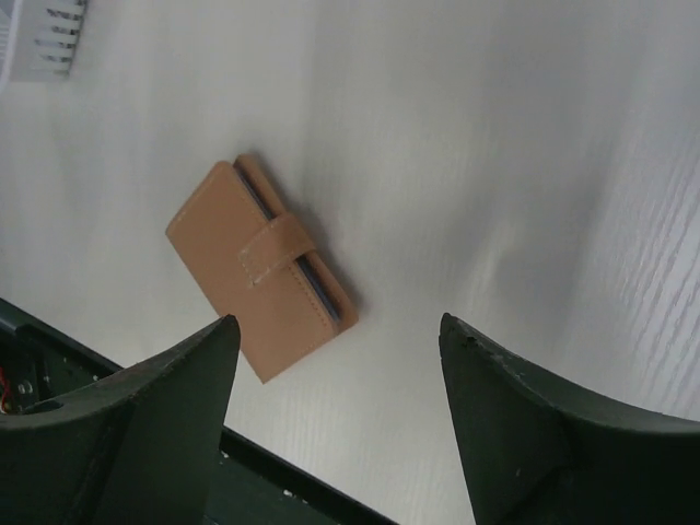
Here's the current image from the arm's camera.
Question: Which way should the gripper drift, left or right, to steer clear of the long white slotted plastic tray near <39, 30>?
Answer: right

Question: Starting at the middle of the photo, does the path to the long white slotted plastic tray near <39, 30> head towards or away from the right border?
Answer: away from

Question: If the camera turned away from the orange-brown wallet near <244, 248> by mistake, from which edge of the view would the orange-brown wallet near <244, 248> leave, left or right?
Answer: left

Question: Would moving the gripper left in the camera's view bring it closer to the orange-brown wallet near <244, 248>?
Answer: yes

